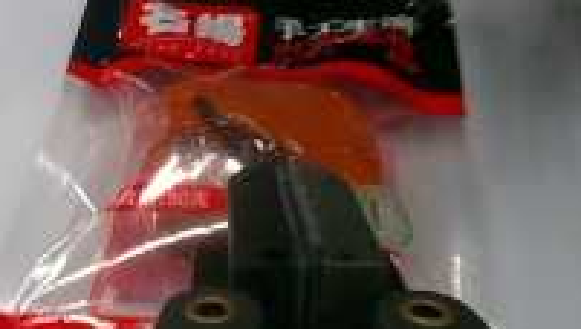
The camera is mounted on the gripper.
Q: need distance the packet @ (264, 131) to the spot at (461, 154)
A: ~2.8 inches.
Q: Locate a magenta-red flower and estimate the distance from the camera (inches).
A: Not in this picture.
